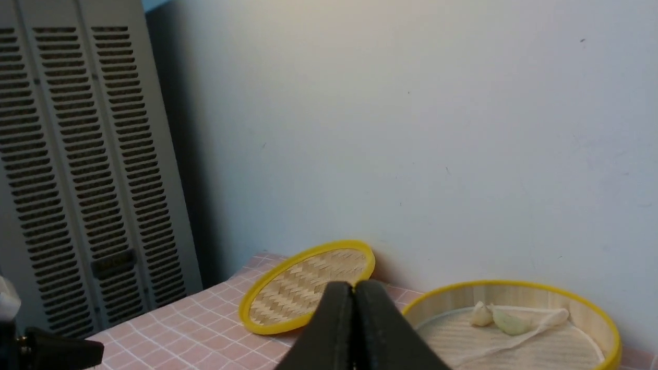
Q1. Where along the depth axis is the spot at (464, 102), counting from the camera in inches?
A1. 22.7

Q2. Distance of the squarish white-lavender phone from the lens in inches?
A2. not in view

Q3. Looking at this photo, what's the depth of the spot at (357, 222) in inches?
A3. 29.7

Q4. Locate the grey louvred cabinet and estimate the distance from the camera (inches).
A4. (73, 169), 32.8 in

